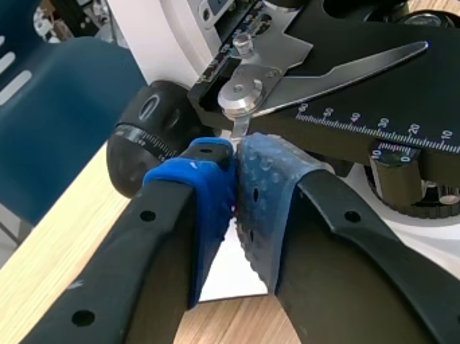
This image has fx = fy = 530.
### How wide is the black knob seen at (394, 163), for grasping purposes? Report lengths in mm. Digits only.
14

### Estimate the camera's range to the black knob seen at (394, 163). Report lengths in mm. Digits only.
162

